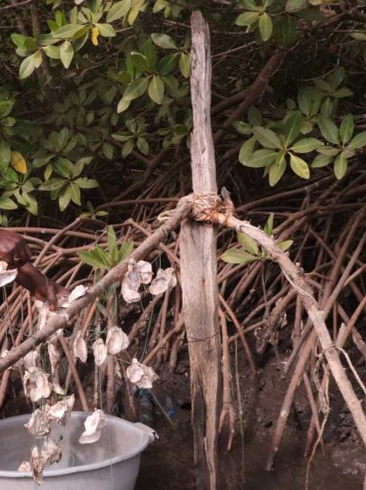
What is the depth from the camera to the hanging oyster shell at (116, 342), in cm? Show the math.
Edge pixels: (114, 326), (114, 355)
Real span across the line of sight ≈ 6.5 cm
Span in the image = 355 - 326 = 29 px
Focal length ≈ 860 px
Distance from the camera = focal length * real span / span in the image = 860 * 6.5 / 29 = 192.8 cm
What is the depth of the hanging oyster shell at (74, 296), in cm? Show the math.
Edge pixels: (61, 307), (85, 285)
Real span across the line of sight ≈ 7.1 cm
Span in the image = sqrt((85 - 61)^2 + (307 - 285)^2) = 33 px
Distance from the camera = focal length * real span / span in the image = 860 * 7.1 / 33 = 185.0 cm
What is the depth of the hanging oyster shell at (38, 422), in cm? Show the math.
Edge pixels: (37, 409), (37, 436)
Real span across the line of sight ≈ 5.9 cm
Span in the image = 436 - 409 = 27 px
Distance from the camera = focal length * real span / span in the image = 860 * 5.9 / 27 = 187.9 cm
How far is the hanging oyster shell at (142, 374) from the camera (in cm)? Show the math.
Edge pixels: (126, 368), (153, 385)
Real span across the line of sight ≈ 7.3 cm
Span in the image = sqrt((153 - 126)^2 + (385 - 368)^2) = 32 px
Distance from the camera = focal length * real span / span in the image = 860 * 7.3 / 32 = 196.2 cm
